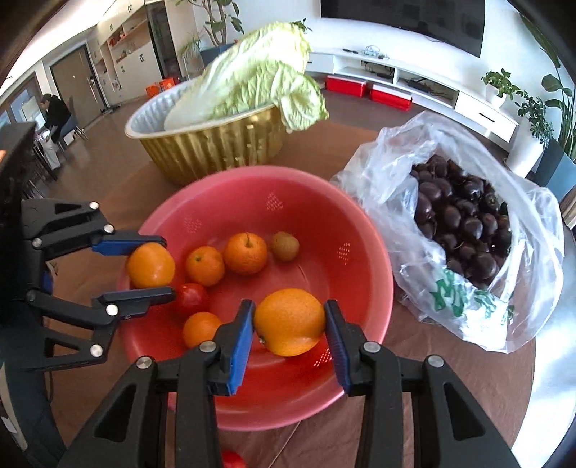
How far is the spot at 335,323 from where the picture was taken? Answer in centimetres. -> ~9.7 cm
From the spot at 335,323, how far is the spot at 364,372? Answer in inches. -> ~1.2 in
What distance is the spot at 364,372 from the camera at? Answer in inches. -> ~2.7 in
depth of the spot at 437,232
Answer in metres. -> ~0.184 m
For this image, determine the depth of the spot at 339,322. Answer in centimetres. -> ~9.6 cm
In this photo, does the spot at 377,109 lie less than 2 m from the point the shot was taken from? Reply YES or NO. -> YES
